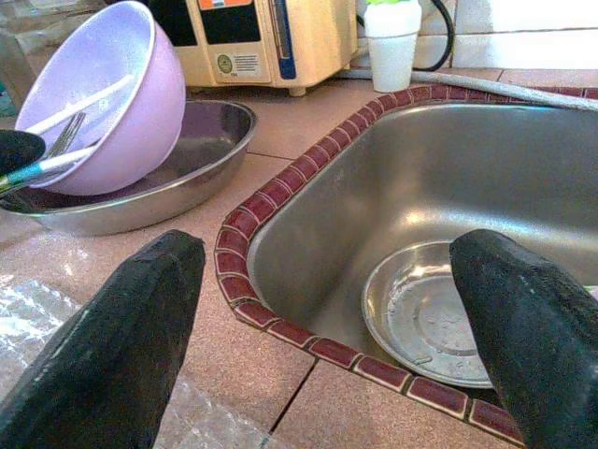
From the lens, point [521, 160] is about 0.358 meters away.
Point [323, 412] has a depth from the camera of 0.122 meters.
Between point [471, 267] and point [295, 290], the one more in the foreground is point [471, 267].
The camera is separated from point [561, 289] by 0.067 meters.
